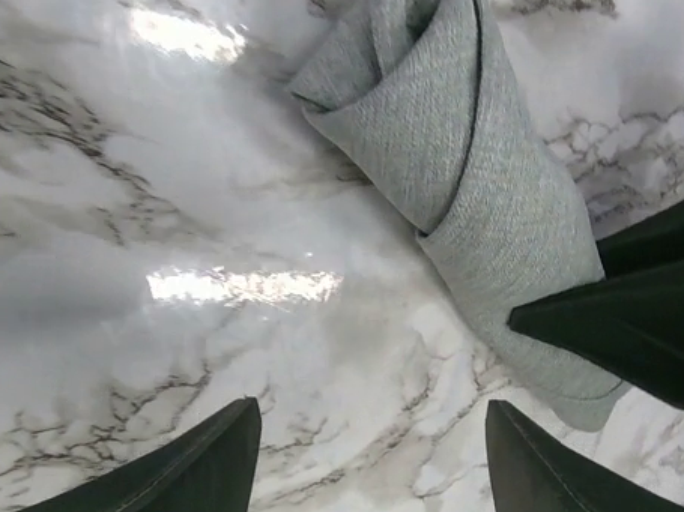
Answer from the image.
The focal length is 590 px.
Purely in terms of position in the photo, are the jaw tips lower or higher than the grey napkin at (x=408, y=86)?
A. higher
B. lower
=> B
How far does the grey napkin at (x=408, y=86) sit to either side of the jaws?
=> right by 10 mm
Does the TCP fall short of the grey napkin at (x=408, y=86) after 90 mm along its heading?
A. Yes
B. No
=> B
